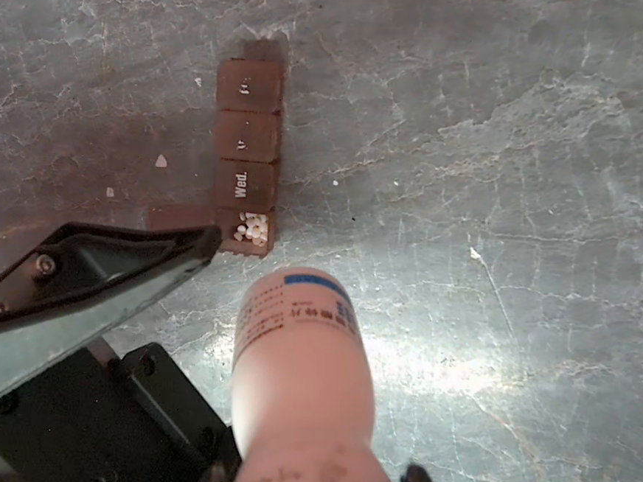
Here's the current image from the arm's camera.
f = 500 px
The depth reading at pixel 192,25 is 0.324m.
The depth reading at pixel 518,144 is 0.291m.
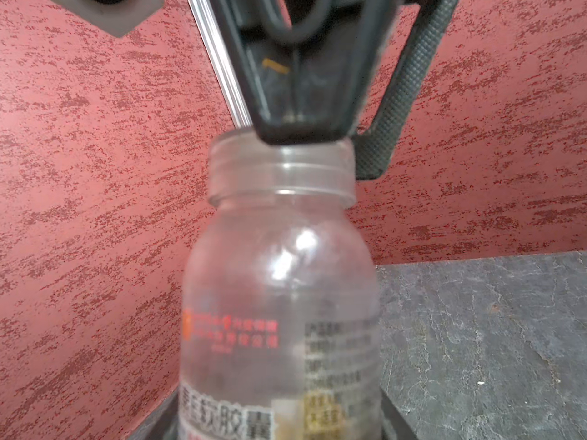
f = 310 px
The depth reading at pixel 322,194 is 0.070m.
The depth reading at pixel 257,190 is 0.068m.
